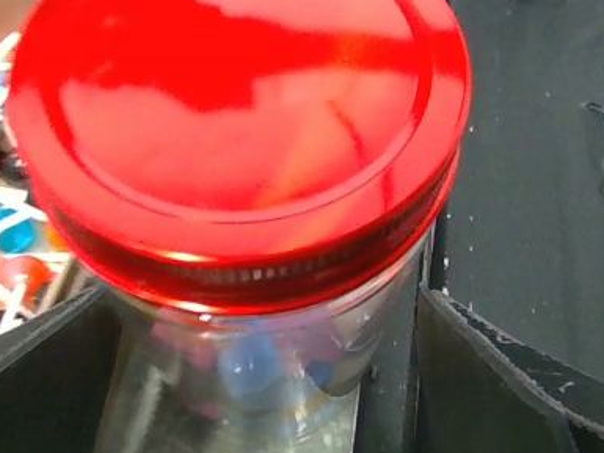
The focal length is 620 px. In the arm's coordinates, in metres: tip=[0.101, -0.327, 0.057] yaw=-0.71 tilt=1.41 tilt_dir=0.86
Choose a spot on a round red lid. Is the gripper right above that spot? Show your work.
Round red lid: pixel (239, 101)
Spot straight below the gripper: (266, 302)
Error right in the picture: about 0.000 m
Error up in the picture: about -0.004 m
Picture right, in the arm's axes = (cos(yaw), sin(yaw)) = (cos(-0.71), sin(-0.71)) = (0.758, -0.652)
Picture up, in the arm's axes = (-sin(yaw), cos(yaw)) = (0.652, 0.758)
Move = error right * picture right + error up * picture up = 0.000 * (0.758, -0.652) + (-0.004) * (0.652, 0.758) = (-0.003, -0.003) m
Goal = tip + move = (0.101, -0.327) + (-0.003, -0.003) = (0.098, -0.330) m
Length of the move = sqrt((-0.003)^2 + (-0.003)^2) = 0.004 m
Lined up (within 0.02 m)? 0.004 < 0.02, so yes
